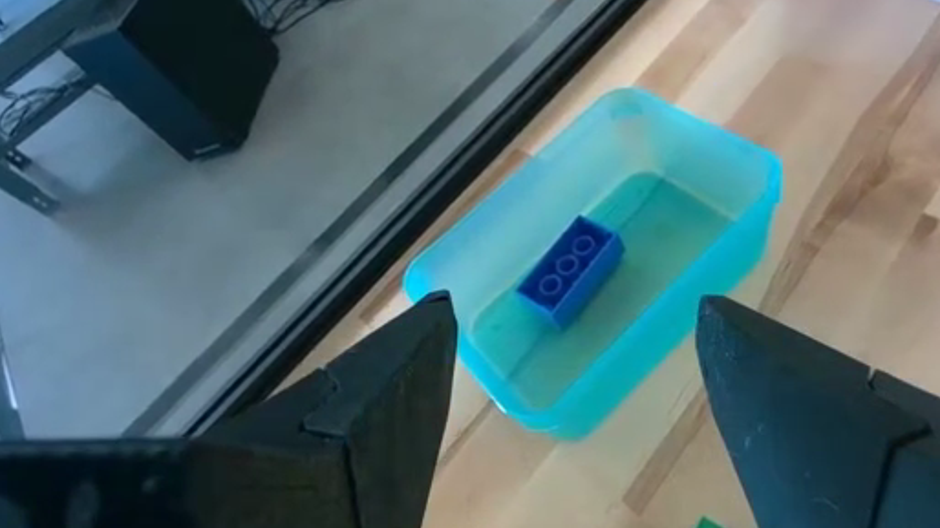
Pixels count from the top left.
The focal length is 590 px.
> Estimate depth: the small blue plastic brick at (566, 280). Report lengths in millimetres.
352 mm
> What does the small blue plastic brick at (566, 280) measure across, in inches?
1.5 in
